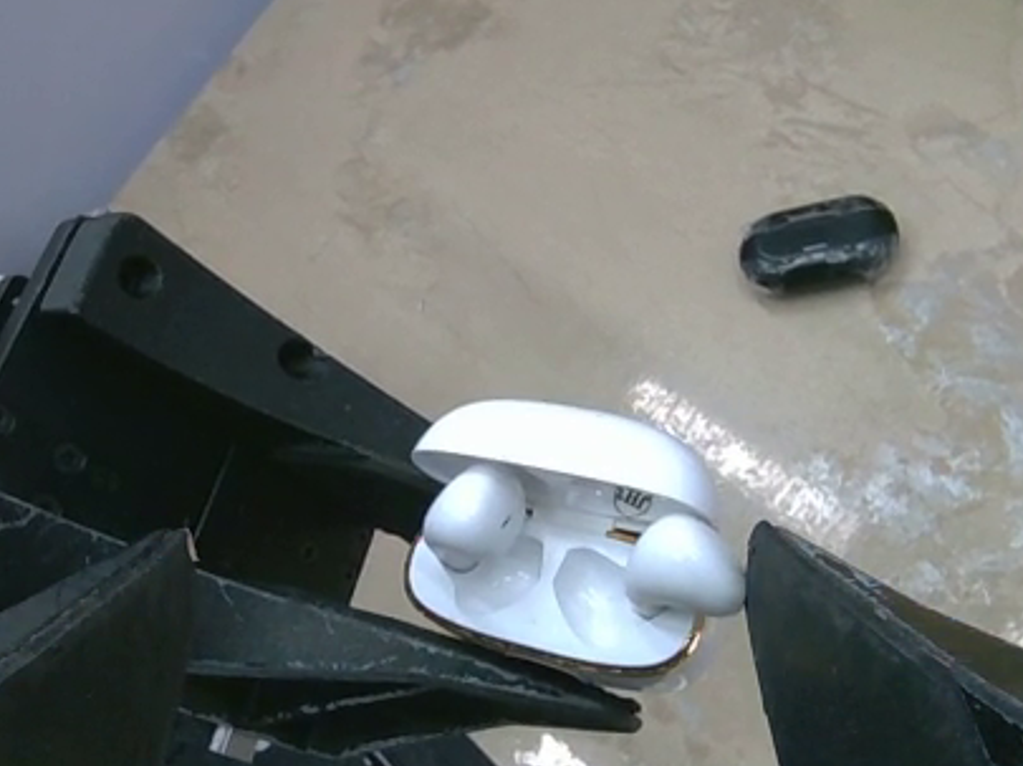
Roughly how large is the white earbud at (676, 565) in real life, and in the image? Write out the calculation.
Physical size ≈ 1.6 cm
Edge pixels: (627, 565), (736, 565)
Apparent size = 736 - 627 = 109 px
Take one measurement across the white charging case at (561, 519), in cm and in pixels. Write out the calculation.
Physical size ≈ 4.1 cm
Edge pixels: (541, 659), (577, 408)
Apparent size = sqrt((577 - 541)^2 + (659 - 408)^2) = 254 px
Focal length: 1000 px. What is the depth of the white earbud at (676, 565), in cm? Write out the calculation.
Distance = focal length * physical size / apparent size = 1000 * 1.6 / 109 = 14.7 cm
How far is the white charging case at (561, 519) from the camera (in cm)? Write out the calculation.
Distance = focal length * physical size / apparent size = 1000 * 4.1 / 254 = 16.1 cm
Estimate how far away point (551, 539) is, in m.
0.17
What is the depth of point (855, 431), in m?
0.42
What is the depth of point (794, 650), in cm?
12.5
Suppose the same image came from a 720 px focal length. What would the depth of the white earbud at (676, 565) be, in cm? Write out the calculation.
Distance = focal length * physical size / apparent size = 720 * 1.6 / 109 = 10.6 cm
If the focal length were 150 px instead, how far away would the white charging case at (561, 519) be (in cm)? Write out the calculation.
Distance = focal length * physical size / apparent size = 150 * 4.1 / 254 = 2.4 cm
